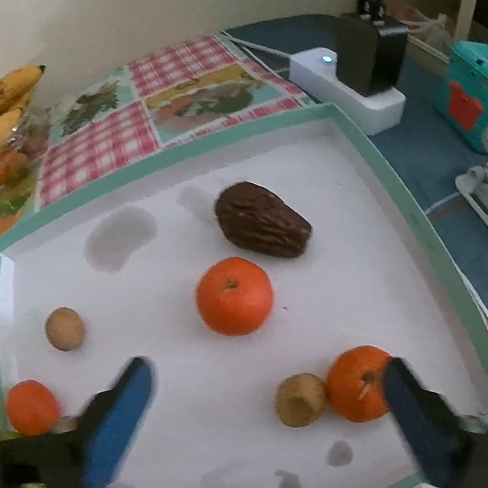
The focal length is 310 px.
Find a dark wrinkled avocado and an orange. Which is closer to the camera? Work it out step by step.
Dark wrinkled avocado: at (262, 226), depth ≈ 16.3 cm
Orange: at (358, 382), depth ≈ 12.5 cm
Comparison: 12.5 < 16.3
Closer: orange
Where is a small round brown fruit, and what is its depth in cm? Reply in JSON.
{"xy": [64, 327], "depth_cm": 15.3}
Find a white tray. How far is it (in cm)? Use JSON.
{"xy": [414, 213], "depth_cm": 16.2}
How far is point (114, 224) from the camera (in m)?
0.20
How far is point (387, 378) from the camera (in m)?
0.10
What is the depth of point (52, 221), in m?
0.19
